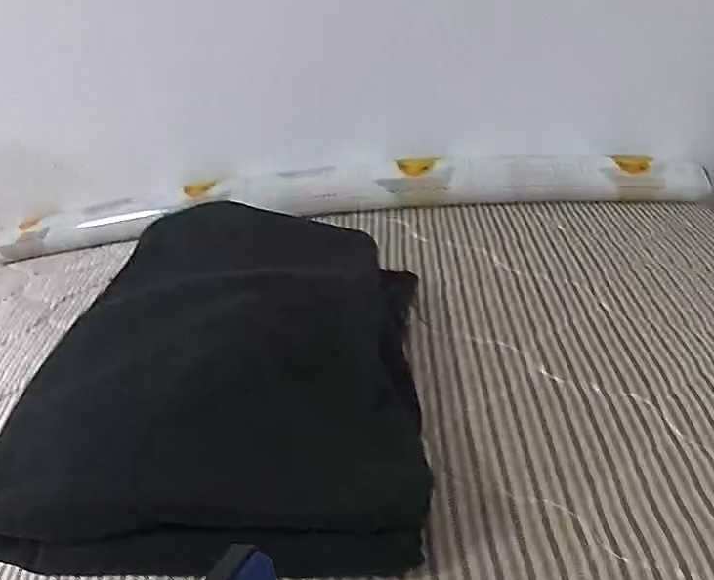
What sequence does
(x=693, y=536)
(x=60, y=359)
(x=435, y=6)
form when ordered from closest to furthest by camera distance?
(x=693, y=536) → (x=60, y=359) → (x=435, y=6)

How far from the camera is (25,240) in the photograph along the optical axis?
68.7 centimetres

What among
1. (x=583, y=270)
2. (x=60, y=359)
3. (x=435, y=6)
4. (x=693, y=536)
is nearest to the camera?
(x=693, y=536)

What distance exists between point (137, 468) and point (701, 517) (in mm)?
314

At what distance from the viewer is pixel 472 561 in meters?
0.282

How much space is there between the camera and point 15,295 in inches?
22.69

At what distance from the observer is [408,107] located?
674 mm

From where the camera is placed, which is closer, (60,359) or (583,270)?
(60,359)

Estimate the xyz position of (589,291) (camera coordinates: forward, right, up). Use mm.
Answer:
(492, 199, 1)

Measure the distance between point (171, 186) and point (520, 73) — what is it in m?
0.433

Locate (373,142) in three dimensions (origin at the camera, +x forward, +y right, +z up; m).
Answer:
(0.694, 0.014, 0.172)

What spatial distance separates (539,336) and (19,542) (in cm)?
39.6

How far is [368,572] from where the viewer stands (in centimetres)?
27.8

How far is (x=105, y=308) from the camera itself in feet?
1.479

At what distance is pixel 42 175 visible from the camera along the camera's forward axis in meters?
0.725

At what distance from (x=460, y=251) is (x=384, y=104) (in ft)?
0.718

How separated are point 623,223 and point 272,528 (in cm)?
49.7

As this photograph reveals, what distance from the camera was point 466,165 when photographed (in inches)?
25.87

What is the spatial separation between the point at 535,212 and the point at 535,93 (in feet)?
0.486

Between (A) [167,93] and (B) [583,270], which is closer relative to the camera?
(B) [583,270]

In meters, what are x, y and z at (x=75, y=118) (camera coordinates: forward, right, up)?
(0.689, -0.369, 0.222)

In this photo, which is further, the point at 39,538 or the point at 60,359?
the point at 60,359

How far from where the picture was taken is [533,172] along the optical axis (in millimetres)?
647
